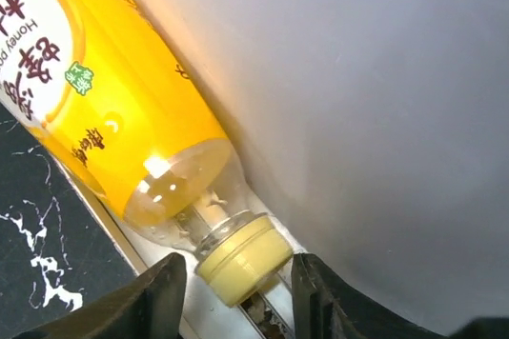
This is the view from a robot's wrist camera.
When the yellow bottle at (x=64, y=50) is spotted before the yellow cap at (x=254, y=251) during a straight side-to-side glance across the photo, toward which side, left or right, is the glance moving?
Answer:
right
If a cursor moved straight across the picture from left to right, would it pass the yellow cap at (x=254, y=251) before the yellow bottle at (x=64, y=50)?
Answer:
no
